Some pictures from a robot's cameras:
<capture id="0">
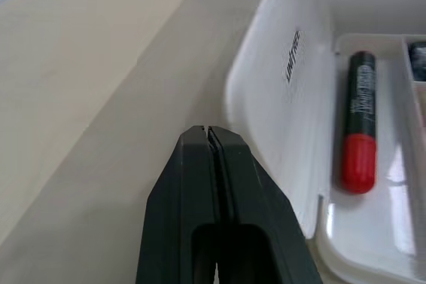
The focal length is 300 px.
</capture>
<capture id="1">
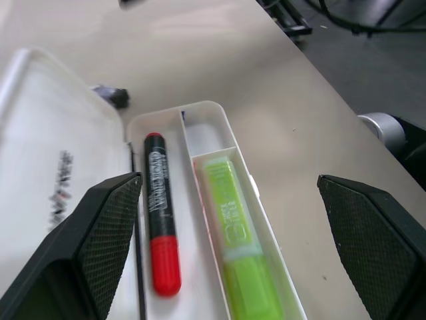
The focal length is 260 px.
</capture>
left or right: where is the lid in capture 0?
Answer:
right
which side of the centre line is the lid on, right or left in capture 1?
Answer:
left
